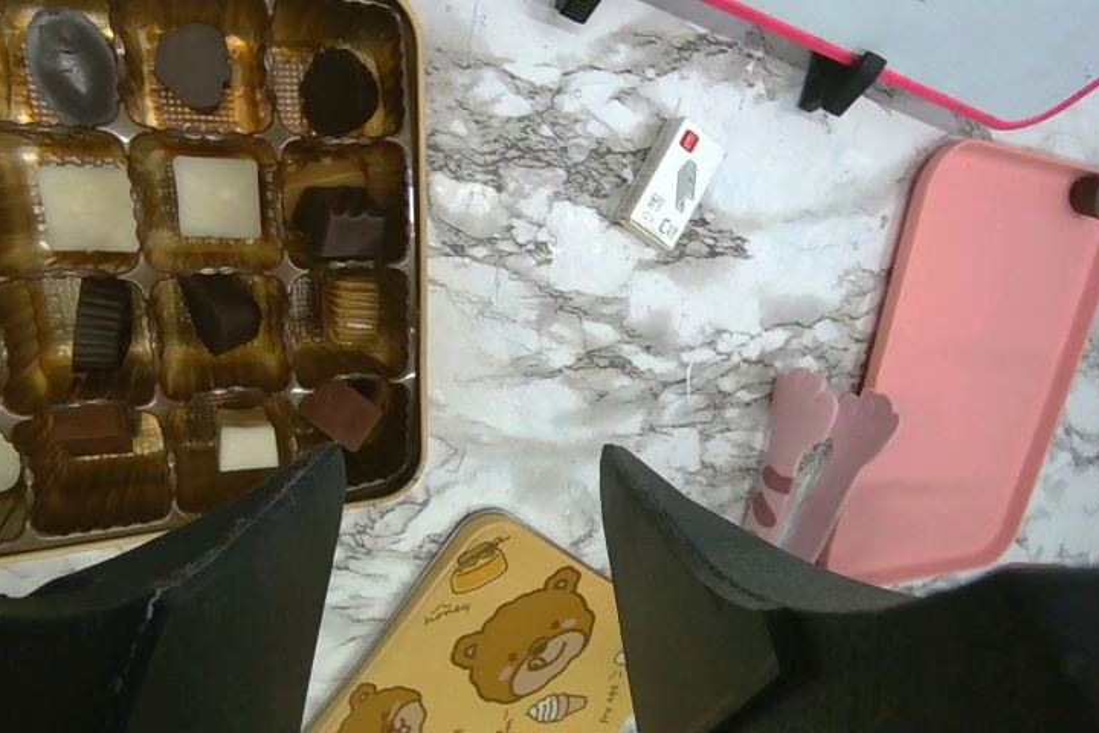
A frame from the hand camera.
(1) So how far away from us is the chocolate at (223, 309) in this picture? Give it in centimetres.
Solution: About 23.6 cm
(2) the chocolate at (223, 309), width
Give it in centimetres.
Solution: About 2.2 cm
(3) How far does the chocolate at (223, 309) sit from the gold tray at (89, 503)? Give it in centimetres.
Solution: About 8.1 cm
